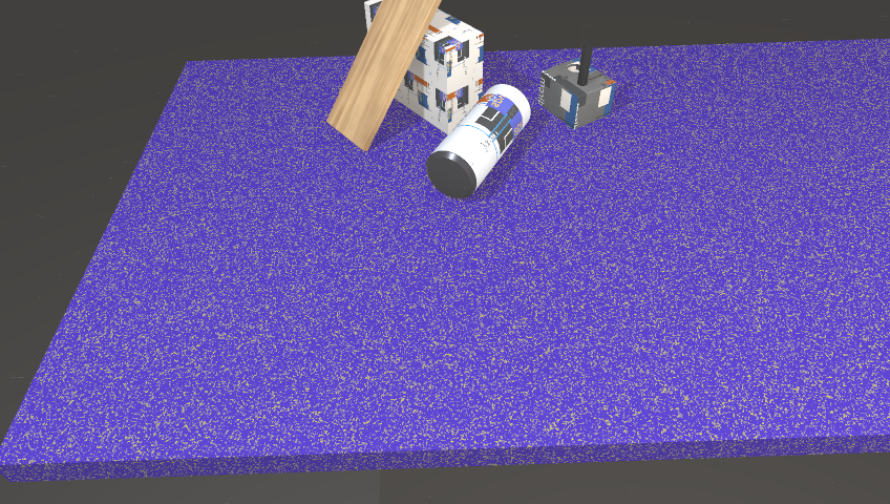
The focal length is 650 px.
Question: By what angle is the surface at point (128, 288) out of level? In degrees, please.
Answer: 0

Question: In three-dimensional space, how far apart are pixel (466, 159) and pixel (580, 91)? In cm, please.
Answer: 17.0

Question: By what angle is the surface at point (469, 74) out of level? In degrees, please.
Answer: 90

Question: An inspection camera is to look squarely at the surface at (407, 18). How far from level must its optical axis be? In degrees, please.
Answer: 39

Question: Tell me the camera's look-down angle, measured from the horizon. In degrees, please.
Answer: 46

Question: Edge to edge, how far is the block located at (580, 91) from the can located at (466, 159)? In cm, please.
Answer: 4.3

